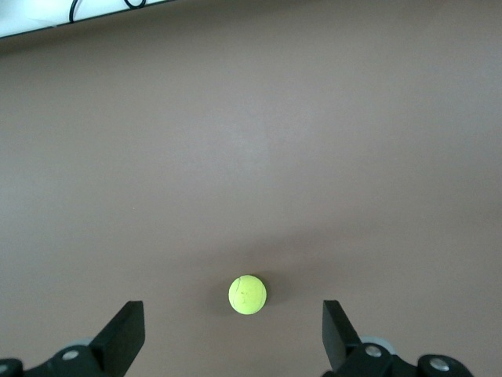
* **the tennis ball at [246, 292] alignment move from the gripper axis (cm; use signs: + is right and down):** [-0.2, 13.5]
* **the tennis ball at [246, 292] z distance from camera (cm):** 50.5
